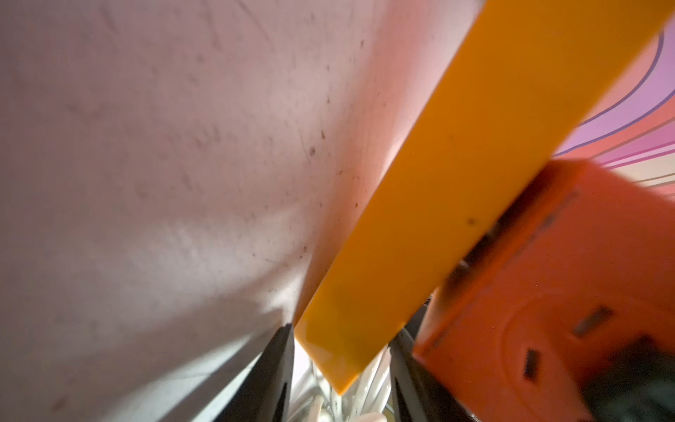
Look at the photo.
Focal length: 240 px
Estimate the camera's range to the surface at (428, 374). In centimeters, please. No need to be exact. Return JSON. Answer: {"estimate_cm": 7}
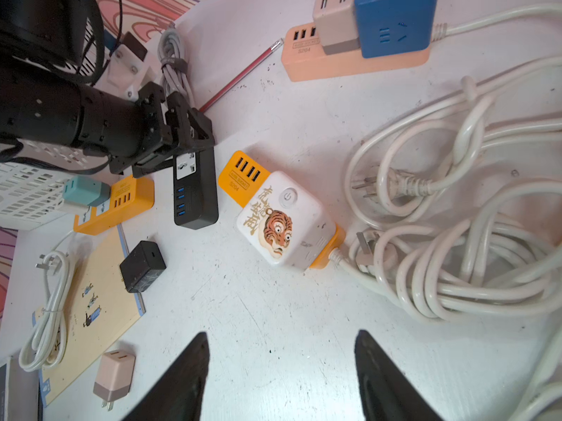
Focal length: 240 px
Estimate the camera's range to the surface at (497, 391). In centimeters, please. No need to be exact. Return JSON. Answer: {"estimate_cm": 17}
